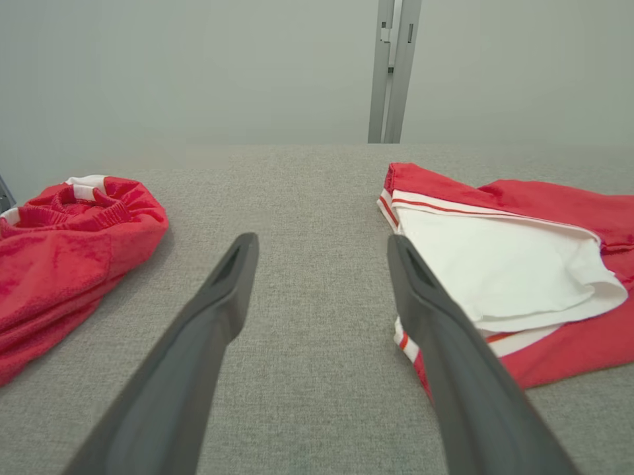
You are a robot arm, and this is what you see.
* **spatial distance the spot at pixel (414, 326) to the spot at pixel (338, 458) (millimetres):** 123
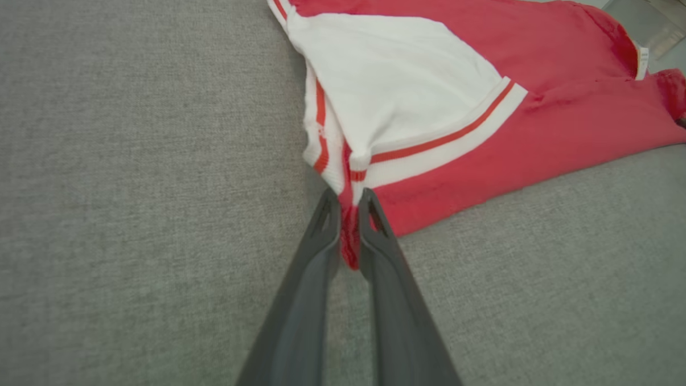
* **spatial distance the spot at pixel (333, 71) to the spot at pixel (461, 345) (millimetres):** 138
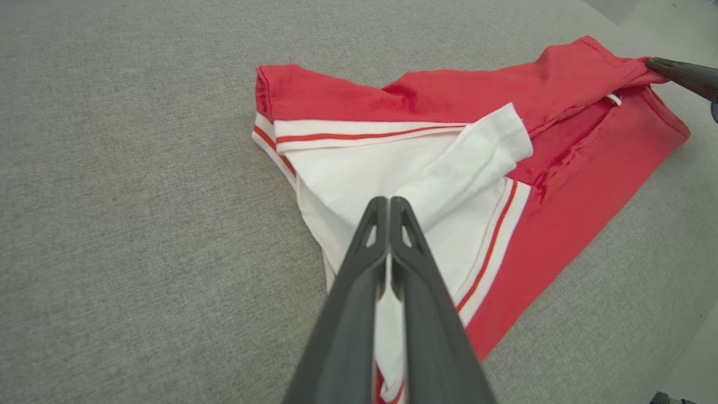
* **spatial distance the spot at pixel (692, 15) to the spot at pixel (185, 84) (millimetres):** 3762
